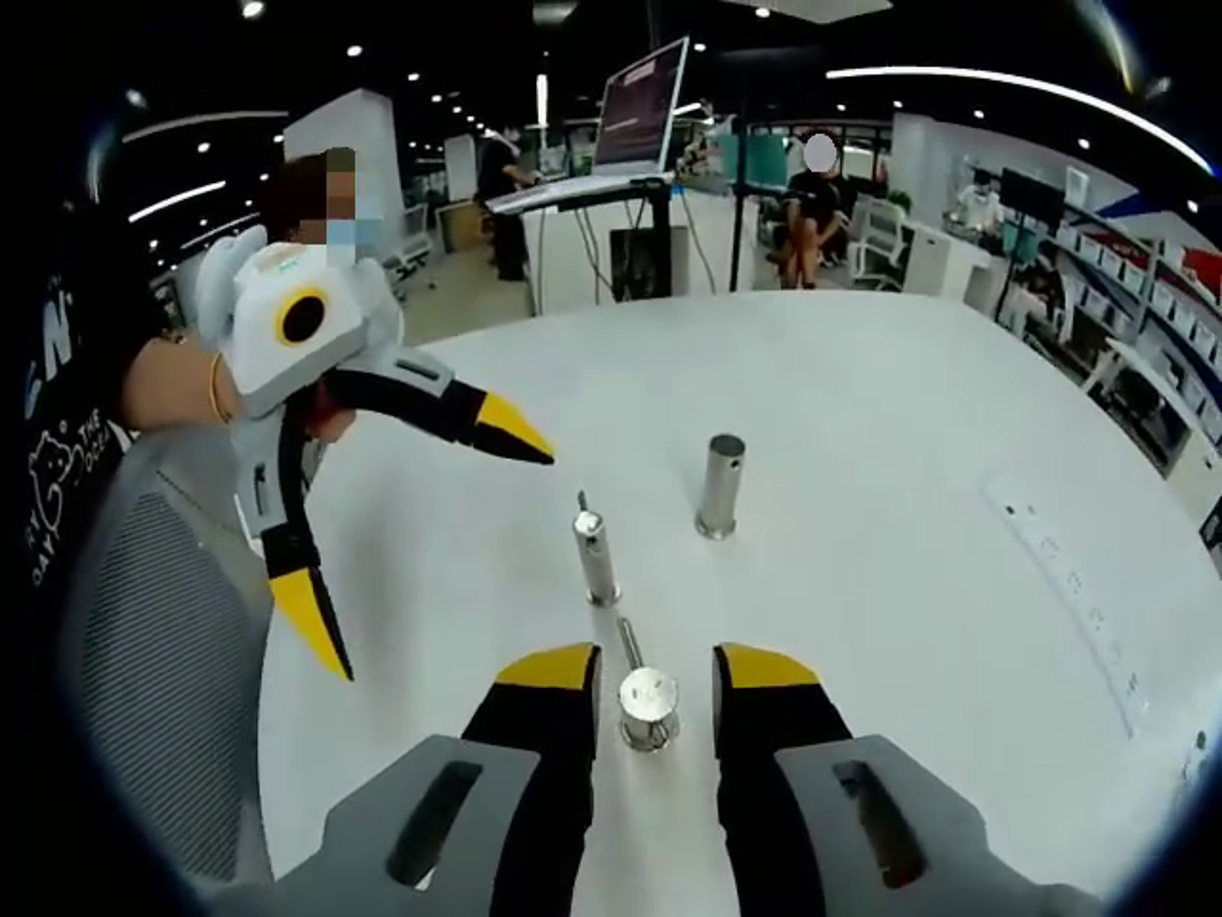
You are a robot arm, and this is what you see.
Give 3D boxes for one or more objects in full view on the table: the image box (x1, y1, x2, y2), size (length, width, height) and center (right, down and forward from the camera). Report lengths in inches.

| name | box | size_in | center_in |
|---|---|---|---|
| silver metal cylinder | [573, 493, 621, 608] | [0.6, 0.6, 2.5] | [-0.2, 2.0, 7.6] |
| silver metal cylinder | [695, 434, 745, 541] | [0.8, 0.7, 2.5] | [2.4, 0.8, 8.7] |

